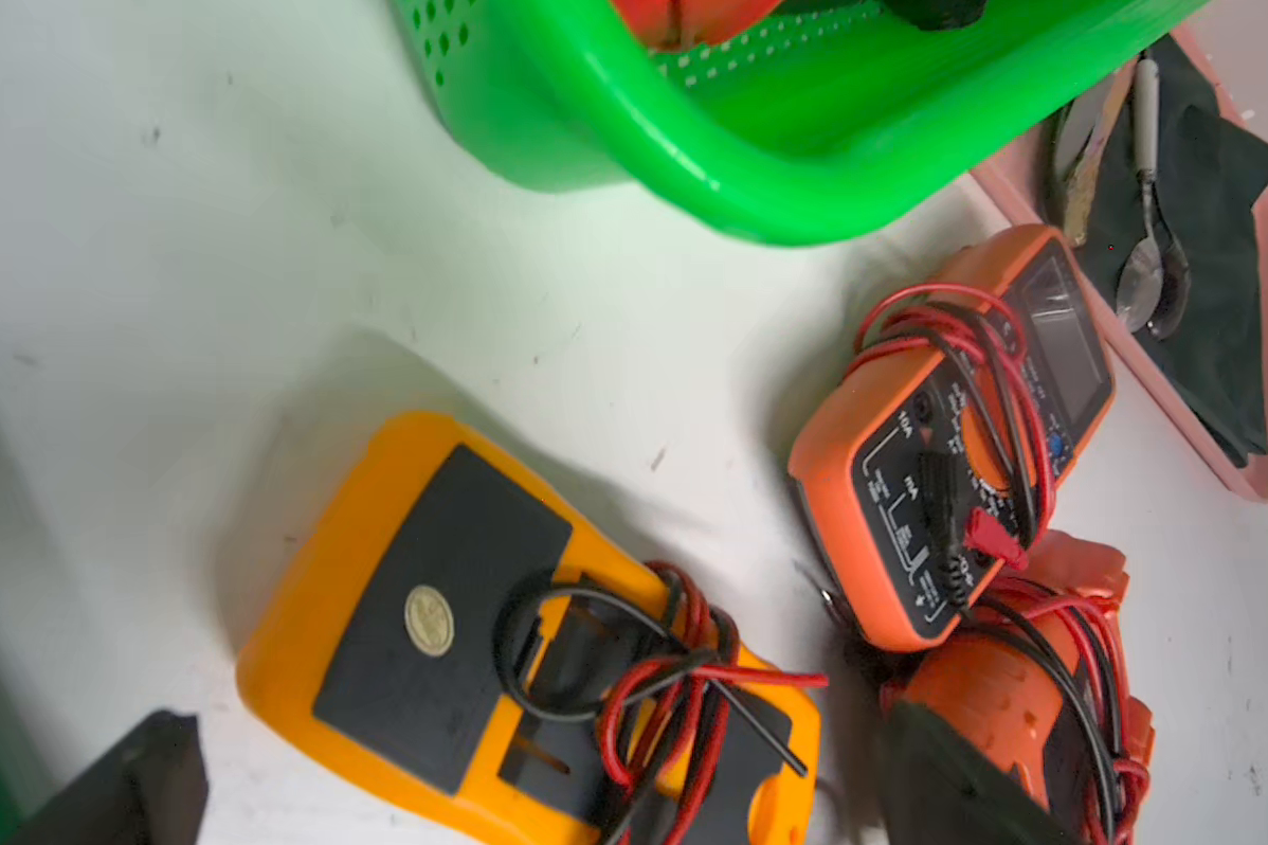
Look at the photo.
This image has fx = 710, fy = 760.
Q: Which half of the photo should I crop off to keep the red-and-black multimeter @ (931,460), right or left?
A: left
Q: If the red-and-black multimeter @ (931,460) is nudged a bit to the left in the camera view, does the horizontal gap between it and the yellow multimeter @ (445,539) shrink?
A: yes
